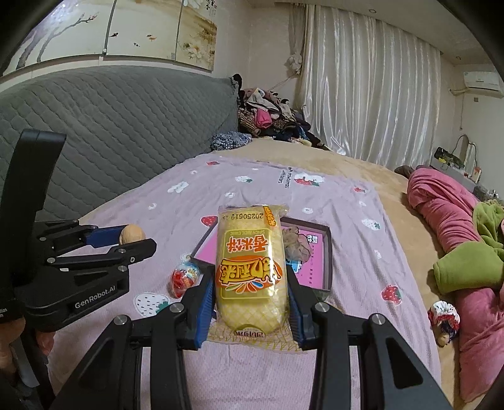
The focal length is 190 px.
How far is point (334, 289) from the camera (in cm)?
36.9
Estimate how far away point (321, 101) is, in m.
2.02
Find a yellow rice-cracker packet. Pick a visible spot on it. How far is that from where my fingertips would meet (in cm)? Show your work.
Where the fingertips would meet: pixel (252, 273), depth ≈ 12.9 cm
Yellow rice-cracker packet: pixel (251, 273), depth ≈ 9.6 cm
Ahead = object depth - fingertip depth = 9.6 - 12.9 = -3.3 cm
Right of the fingertips ≈ -0.1 cm
Down from the fingertips ≈ -0.9 cm
Distance = √(ahead² + right² + down²) = √((-3.3)² + (-0.1)² + (-0.9)²) = 3.4 cm
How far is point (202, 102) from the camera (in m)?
1.14
